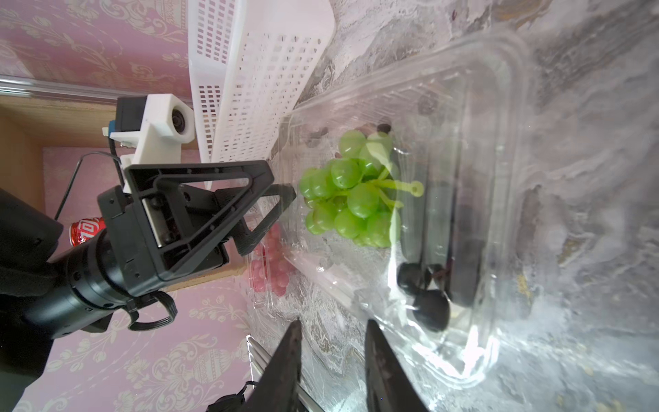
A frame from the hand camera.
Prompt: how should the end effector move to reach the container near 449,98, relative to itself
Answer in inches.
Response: 3.0 inches to the right, 3.0 inches up, 3.9 inches forward

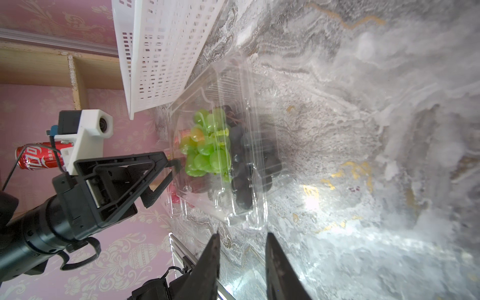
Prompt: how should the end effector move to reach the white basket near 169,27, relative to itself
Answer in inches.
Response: 3.4 inches to the left, 4.6 inches up, 6.8 inches forward

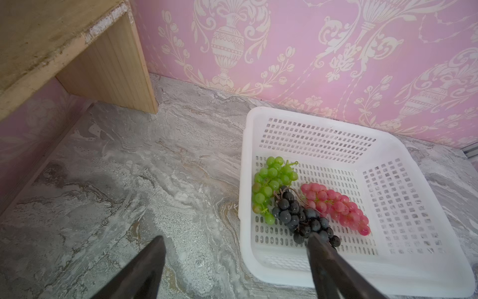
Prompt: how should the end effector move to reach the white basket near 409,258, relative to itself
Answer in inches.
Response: 12.2 inches to the right, 8.4 inches down, 4.8 inches forward

